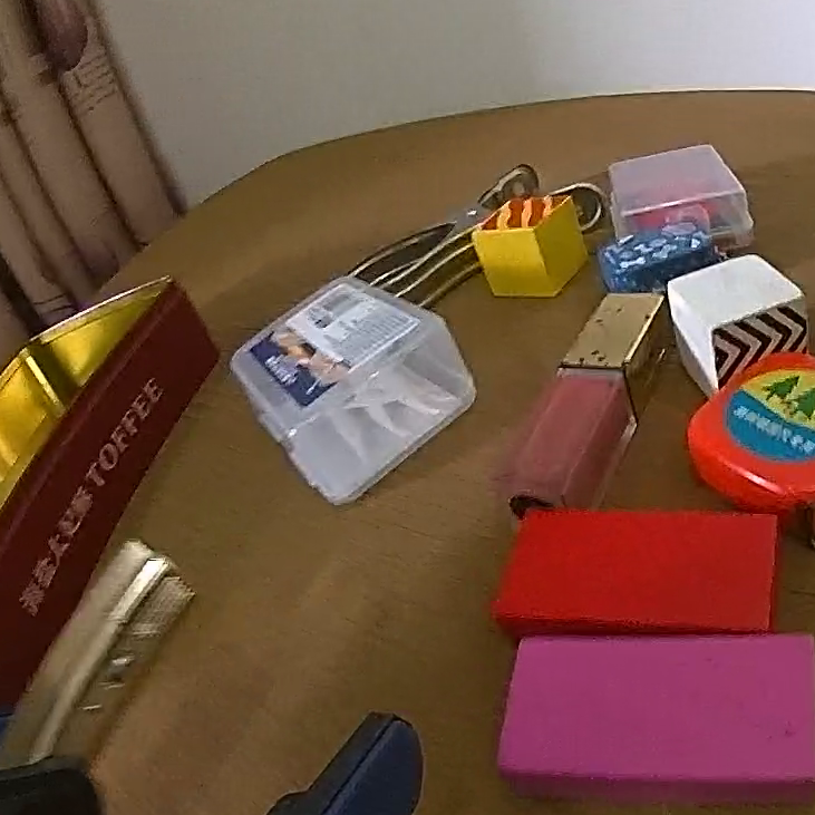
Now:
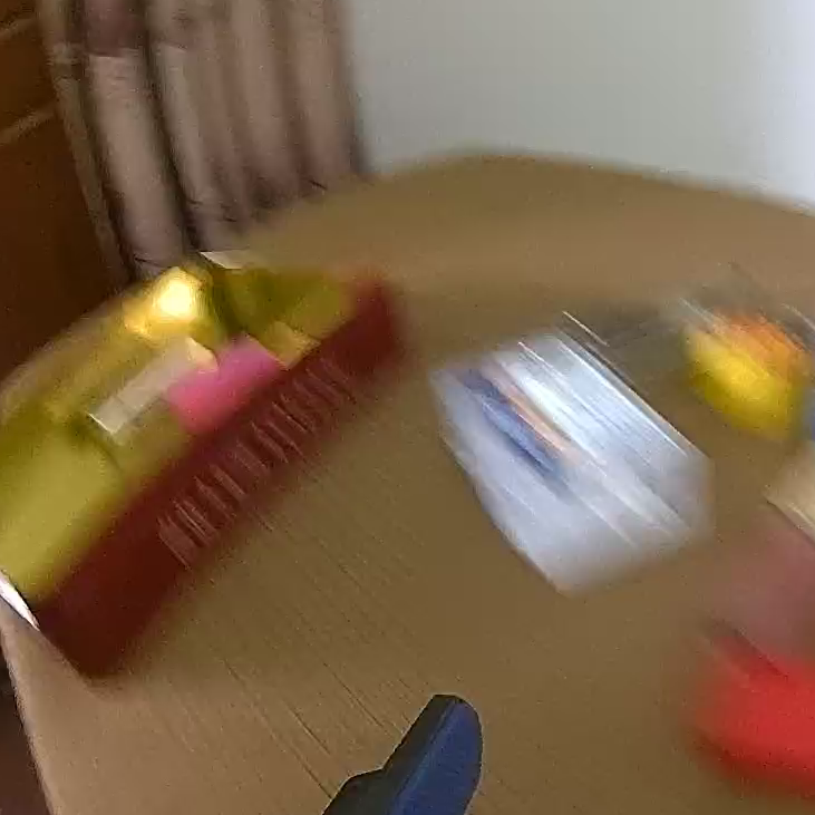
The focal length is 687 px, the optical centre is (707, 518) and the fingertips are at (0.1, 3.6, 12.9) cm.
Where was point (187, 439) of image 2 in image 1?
[28, 502]
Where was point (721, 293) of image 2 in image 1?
[506, 192]
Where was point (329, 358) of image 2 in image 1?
[146, 382]
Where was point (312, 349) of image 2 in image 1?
[118, 375]
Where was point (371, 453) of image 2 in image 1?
[200, 456]
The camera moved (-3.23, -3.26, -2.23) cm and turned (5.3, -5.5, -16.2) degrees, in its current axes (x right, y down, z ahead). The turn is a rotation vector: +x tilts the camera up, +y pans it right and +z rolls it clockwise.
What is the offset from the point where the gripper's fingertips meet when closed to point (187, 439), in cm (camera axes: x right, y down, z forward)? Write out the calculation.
Match in image 1: (28, 502)
Lens distortion: too large to triangulate
Estimated depth ≈ 22.4 cm
Right of the camera ≈ -21.7 cm
Down from the camera ≈ -3.3 cm
Offset = (right, down, depth) - fingertips = (-21.7, -3.3, 22.4) - (0.1, 3.6, 12.9) = (-21.8, -6.9, 9.5) cm
Between the fingers? no
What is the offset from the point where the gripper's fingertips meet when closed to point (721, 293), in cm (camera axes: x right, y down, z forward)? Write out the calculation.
Match in image 1: (506, 192)
Lens distortion: too large to triangulate
Estimated depth ≈ 34.9 cm
Right of the camera ≈ 0.8 cm
Down from the camera ≈ -11.9 cm
Offset = (right, down, depth) - fingertips = (0.8, -11.9, 34.9) - (0.1, 3.6, 12.9) = (0.7, -15.5, 22.0) cm
Between the fingers? no
